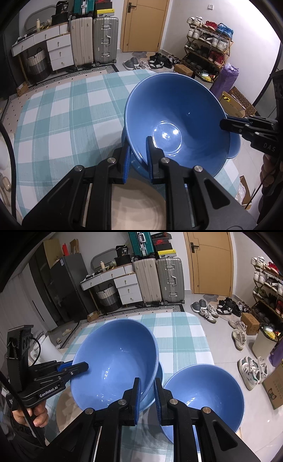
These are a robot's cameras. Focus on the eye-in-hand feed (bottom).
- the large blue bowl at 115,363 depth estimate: 10 inches
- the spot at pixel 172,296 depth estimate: 60 inches
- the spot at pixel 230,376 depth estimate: 7 inches
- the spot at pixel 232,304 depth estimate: 47 inches
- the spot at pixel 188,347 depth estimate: 15 inches
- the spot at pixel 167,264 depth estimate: 44 inches
